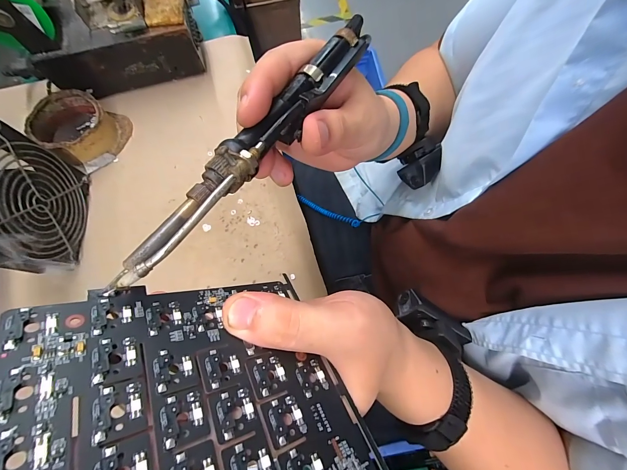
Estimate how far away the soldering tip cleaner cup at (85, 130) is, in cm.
36.0
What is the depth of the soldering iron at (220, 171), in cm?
15.2
